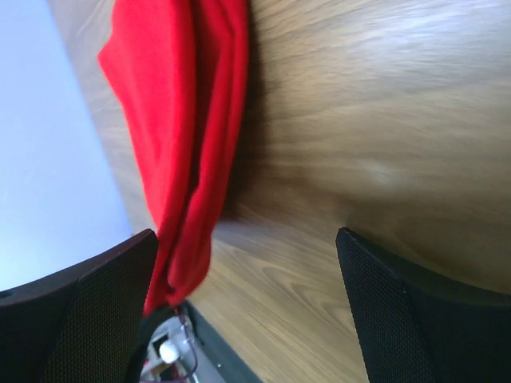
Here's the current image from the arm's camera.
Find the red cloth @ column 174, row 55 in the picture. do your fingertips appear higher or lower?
lower

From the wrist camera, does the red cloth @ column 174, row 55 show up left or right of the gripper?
left

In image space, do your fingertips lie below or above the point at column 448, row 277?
above

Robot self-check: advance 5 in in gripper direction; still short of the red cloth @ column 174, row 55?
no

